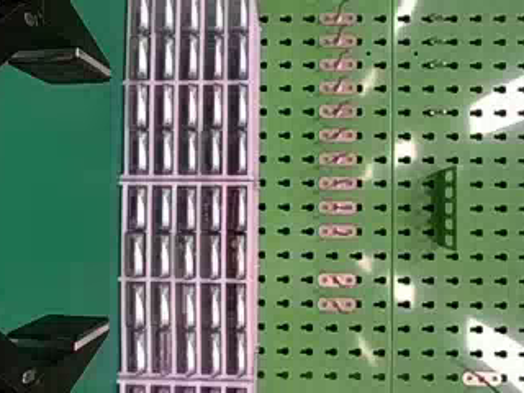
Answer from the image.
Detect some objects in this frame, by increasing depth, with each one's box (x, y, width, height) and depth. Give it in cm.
- shiny metal part: [236, 285, 11, 44]; 58.0 cm
- shiny metal part: [178, 236, 17, 42]; 58.1 cm
- shiny metal part: [126, 233, 20, 44]; 58.4 cm
- shiny metal part: [126, 283, 20, 46]; 58.4 cm
- shiny metal part: [154, 236, 18, 42]; 58.5 cm
- shiny metal part: [154, 187, 18, 46]; 58.9 cm
- shiny metal part: [128, 187, 19, 42]; 58.9 cm
- shiny metal part: [154, 129, 20, 45]; 59.3 cm

